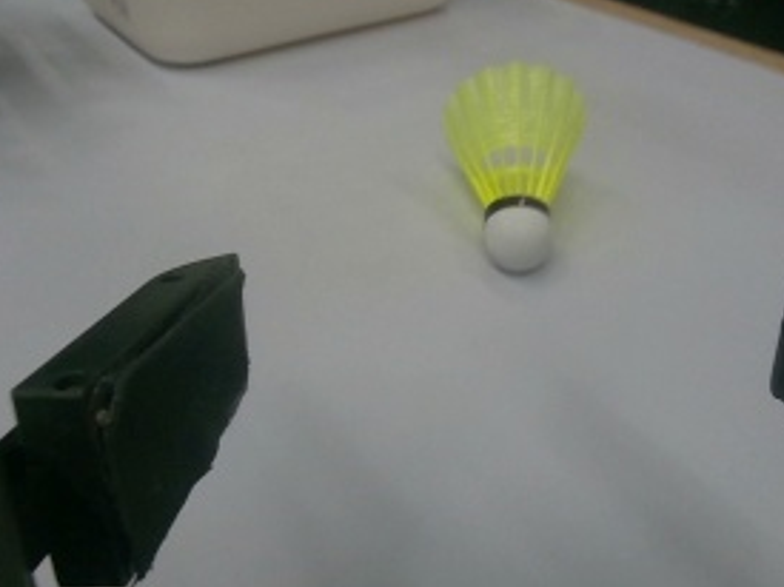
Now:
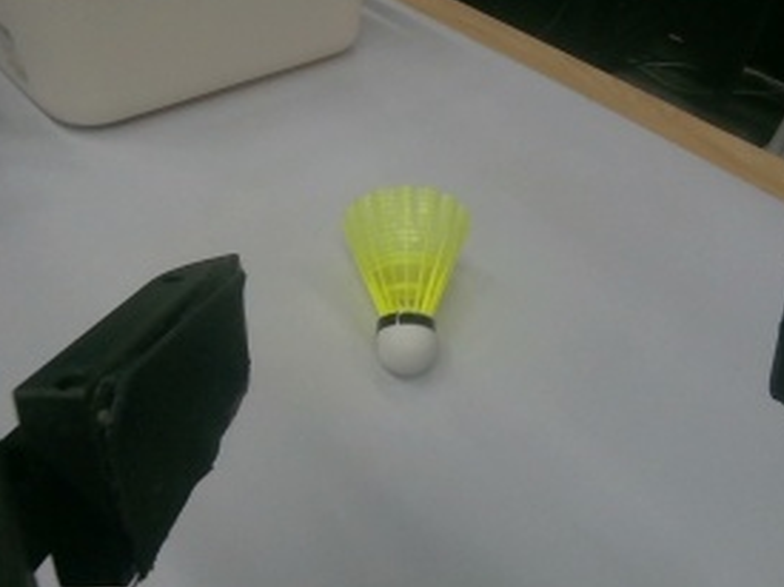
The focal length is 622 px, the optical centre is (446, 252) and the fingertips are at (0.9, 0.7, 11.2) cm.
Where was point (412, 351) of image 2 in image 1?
[525, 237]
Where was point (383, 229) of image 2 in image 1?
[490, 110]
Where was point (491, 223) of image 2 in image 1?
[604, 142]
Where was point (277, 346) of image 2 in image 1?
[373, 245]
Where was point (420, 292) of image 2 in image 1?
[534, 176]
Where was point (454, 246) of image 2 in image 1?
[571, 134]
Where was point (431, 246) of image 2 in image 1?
[545, 128]
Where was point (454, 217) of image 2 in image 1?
[570, 102]
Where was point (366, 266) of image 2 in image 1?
[470, 157]
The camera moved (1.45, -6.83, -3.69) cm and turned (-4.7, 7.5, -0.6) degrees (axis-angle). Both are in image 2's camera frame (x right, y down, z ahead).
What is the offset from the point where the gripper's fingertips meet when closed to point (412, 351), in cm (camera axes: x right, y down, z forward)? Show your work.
Same point in image 1: (525, 237)
Lens distortion: small
With the camera's turn undone = (525, 237) rotated by (4.7, -7.5, 0.6) degrees = (444, 186)
Parallax in y = 186 - 351 = -165 px
Pixels from centre = 186 - 252 = -66 px
Depth = (focal length * move down - pixels from centre * move ahead) / parallax = (622 * (-6.83) - (-66) * (-3.69)) / (-165) = (-4248.26 - 243.54) / (-165) = -4491.8 / (-165) = 27.2 cm
Right of the camera = (x - centre x) * depth / focal length = (412 - 446) * 27.2 / 622 = -1.5 cm
Down from the camera = (y - centre y) * depth / focal length = (351 - 252) * 27.2 / 622 = 4.3 cm
From the fingertips = (right, down, depth) - fingertips = (-1.5, 4.3, 27.2) - (0.9, 0.7, 11.2) = (-2.4, 3.6, 16.0) cm
Between the fingers? no
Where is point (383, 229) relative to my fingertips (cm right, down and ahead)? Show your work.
Same point in image 1: (490, 110)
Lens distortion: small
With the camera's turn undone = (490, 110) rotated by (4.7, -7.5, 0.6) degrees = (410, 55)
Parallax in y = 55 - 229 = -174 px
Pixels from centre = 55 - 252 = -197 px
Depth = (focal length * move down - pixels from centre * move ahead) / parallax = (622 * (-6.83) - (-197) * (-3.69)) / (-174) = (-4248.26 - 726.93) / (-174) = -4975.19 / (-174) = 28.6 cm
Right of the camera = (x - centre x) * depth / focal length = (383 - 446) * 28.6 / 622 = -2.9 cm
Down from the camera = (y - centre y) * depth / focal length = (229 - 252) * 28.6 / 622 = -1.1 cm
From the fingertips = (right, down, depth) - fingertips = (-2.9, -1.1, 28.6) - (0.9, 0.7, 11.2) = (-3.8, -1.8, 17.4) cm
Between the fingers? no
